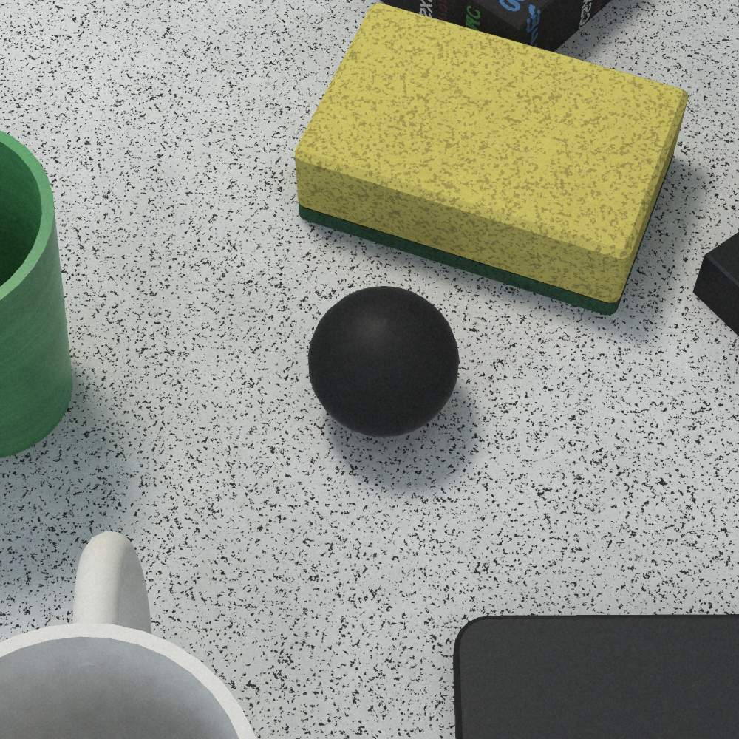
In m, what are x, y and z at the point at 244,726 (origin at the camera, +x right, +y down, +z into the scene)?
(-0.025, 0.070, 0.303)

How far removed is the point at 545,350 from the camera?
0.462 metres

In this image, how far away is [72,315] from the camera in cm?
46.9

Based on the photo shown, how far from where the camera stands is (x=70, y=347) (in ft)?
1.519

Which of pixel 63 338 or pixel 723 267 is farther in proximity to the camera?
pixel 723 267

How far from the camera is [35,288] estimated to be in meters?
0.382

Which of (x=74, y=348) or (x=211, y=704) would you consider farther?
(x=74, y=348)

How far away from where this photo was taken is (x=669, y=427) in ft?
1.470

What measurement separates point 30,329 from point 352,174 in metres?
0.114

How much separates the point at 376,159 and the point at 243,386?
78mm

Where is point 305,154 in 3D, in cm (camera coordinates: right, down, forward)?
(-1.9, -6.4, 45.9)

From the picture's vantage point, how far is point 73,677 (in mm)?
332

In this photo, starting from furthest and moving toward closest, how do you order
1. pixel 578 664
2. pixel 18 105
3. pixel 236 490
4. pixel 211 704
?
pixel 18 105
pixel 236 490
pixel 578 664
pixel 211 704

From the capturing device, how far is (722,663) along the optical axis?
40.3cm

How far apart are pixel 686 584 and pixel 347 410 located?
10.5 cm

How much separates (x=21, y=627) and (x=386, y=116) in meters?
0.184

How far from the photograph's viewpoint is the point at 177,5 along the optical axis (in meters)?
0.534

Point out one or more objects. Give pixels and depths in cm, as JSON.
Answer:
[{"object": "sponge", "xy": [490, 156], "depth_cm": 45.7}]
